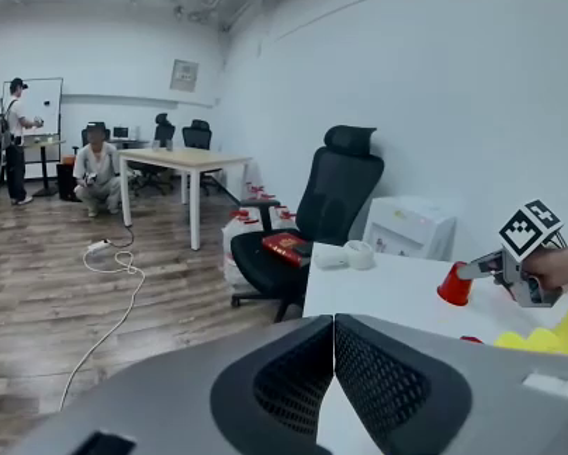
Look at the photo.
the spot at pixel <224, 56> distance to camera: 11.6 feet
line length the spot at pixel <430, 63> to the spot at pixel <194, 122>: 11.5 feet
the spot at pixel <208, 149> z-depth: 12.1 feet
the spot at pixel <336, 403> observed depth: 0.7 feet
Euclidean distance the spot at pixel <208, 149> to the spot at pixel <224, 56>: 6.5 feet
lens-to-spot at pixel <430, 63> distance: 2.3 feet
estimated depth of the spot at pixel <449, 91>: 2.2 feet
